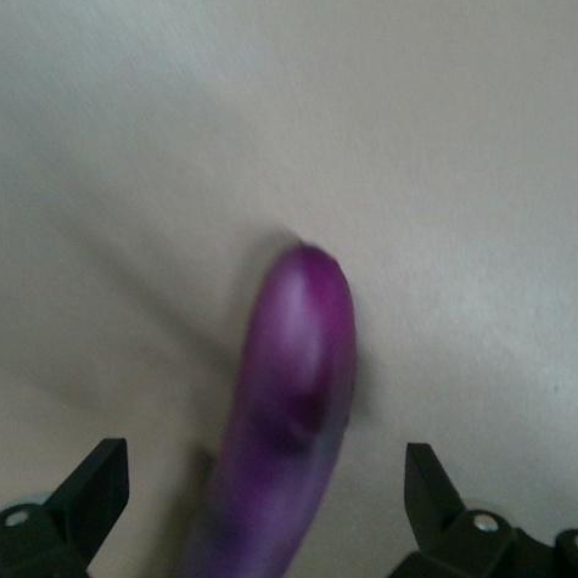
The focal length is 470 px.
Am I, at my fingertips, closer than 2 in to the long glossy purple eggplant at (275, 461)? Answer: Yes.
